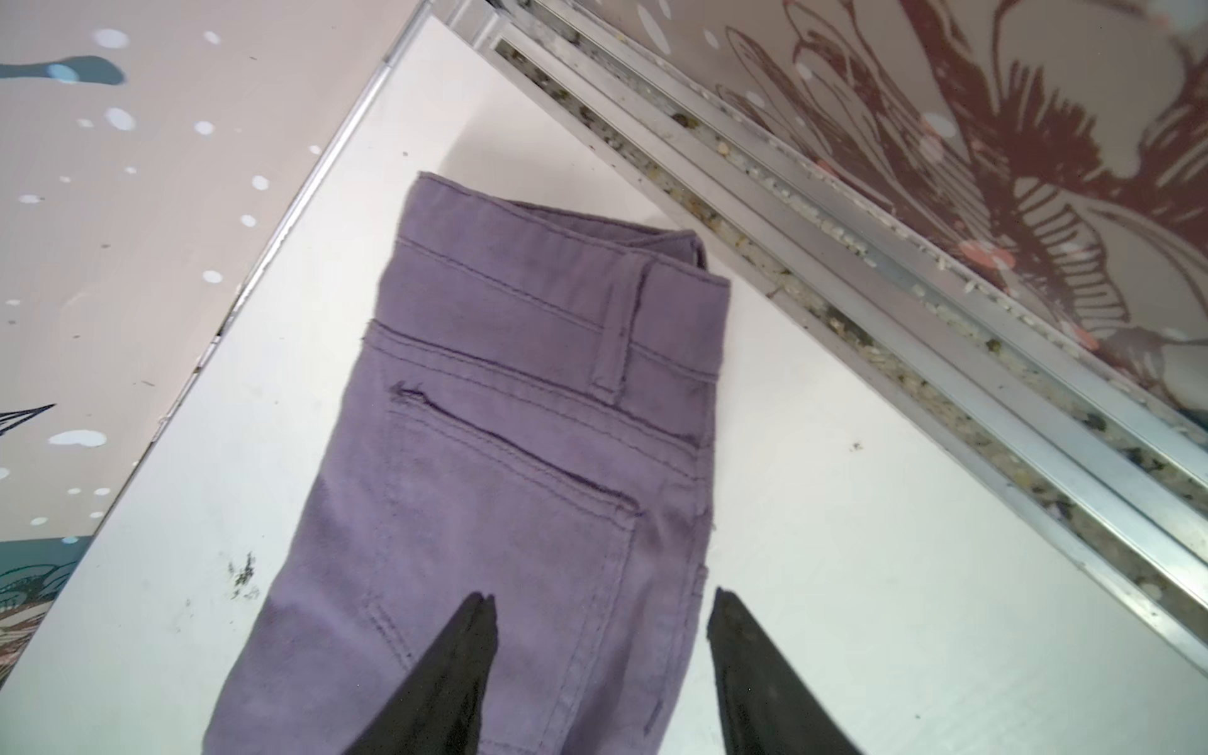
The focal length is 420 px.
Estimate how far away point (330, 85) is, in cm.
29.2
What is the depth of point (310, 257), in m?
0.28
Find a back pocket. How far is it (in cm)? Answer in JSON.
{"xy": [509, 496], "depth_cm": 18.2}
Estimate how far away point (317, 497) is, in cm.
21.2
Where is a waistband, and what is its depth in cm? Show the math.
Position in the image: (523, 289)
Opposite edges: (411, 191), (725, 316)
Size in the image = √((725 - 411)² + (316 - 191)²) = 338 px
Physical size ≈ 14.6 cm
Distance from the camera = focal length · physical size / size in the image = 420 · 14.6 / 338 = 18.1 cm
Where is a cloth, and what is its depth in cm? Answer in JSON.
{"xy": [523, 458], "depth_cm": 18.0}
